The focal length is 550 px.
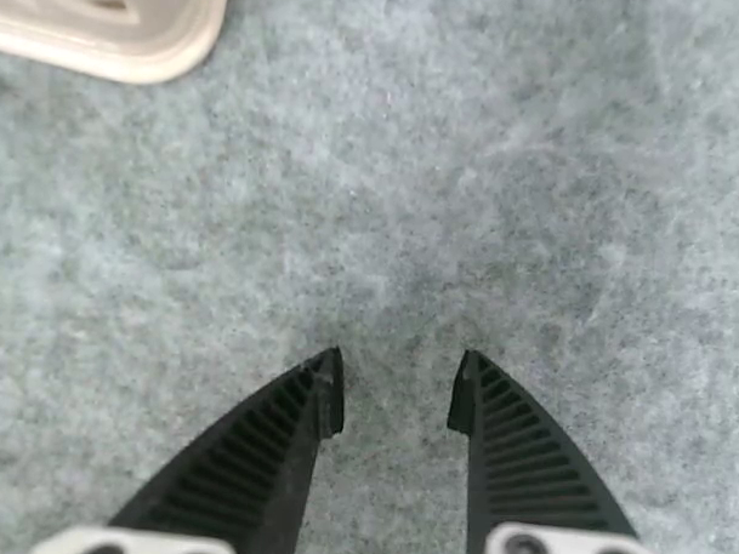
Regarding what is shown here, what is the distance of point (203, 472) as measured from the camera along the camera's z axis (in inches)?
3.38

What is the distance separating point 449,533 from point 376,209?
0.273 feet

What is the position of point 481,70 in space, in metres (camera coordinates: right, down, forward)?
(0.027, -0.049, 0.132)

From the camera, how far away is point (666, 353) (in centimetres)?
14.6

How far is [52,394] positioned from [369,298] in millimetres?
73

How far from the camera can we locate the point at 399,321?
0.132 meters

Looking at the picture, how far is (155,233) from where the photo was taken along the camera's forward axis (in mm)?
122

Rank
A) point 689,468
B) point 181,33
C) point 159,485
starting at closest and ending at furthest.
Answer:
point 159,485
point 181,33
point 689,468

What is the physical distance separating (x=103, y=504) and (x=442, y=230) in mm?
100

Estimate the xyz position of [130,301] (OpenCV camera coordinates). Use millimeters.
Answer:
(-53, 5, 122)

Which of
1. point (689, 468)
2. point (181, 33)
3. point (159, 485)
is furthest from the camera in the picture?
point (689, 468)

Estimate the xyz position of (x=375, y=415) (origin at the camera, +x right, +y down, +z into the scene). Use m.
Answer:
(0.001, 0.033, 0.133)

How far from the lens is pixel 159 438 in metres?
0.126

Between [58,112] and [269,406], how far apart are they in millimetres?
77

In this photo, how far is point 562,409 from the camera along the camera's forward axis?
142 mm

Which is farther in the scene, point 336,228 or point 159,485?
point 336,228

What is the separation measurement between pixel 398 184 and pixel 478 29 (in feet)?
0.136

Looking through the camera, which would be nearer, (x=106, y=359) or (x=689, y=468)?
(x=106, y=359)

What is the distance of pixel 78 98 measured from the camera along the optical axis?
0.117 metres

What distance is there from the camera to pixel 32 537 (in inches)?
4.87

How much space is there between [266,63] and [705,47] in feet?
0.362

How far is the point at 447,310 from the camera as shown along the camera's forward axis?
0.440ft

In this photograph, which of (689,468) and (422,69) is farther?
(689,468)
